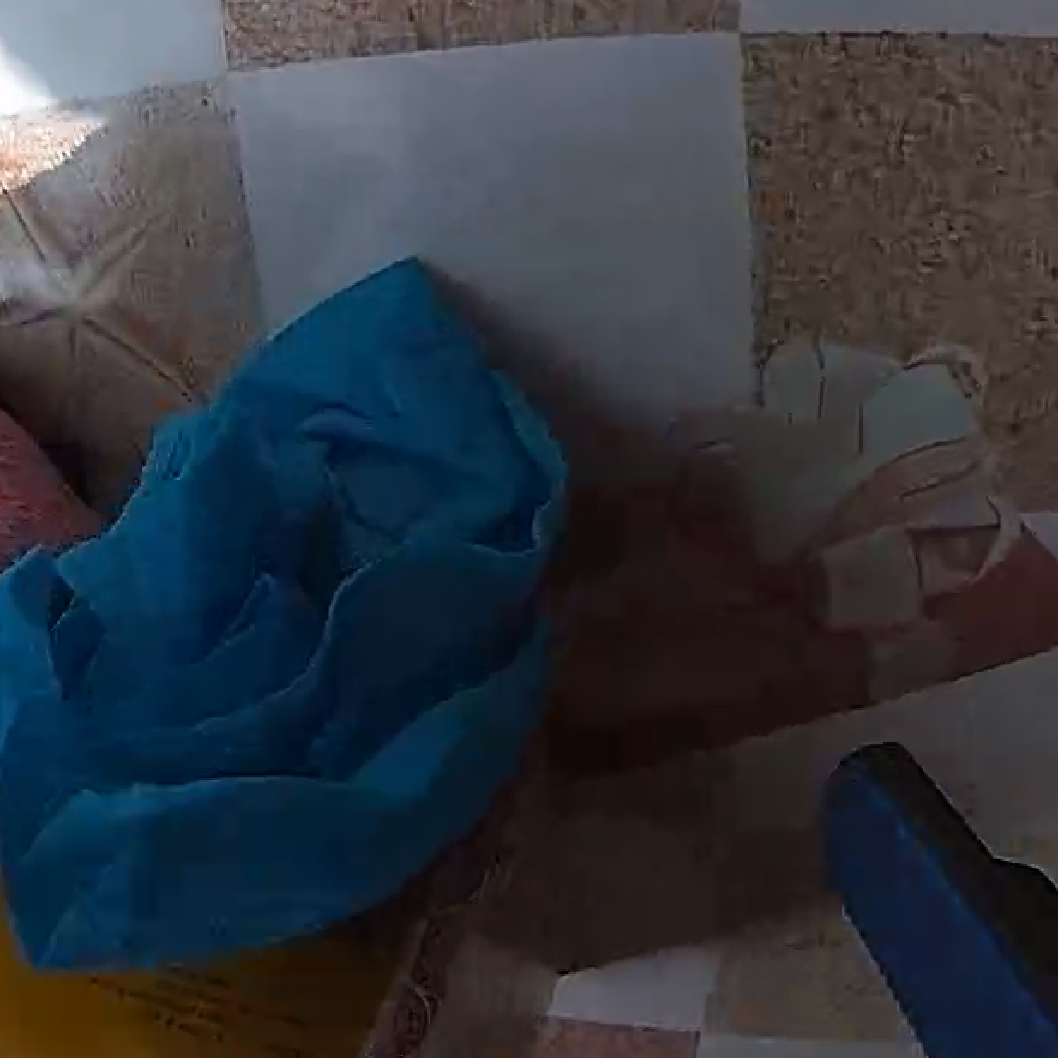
the blue cloth at (227, 715) width, estimated (millimetres):
45
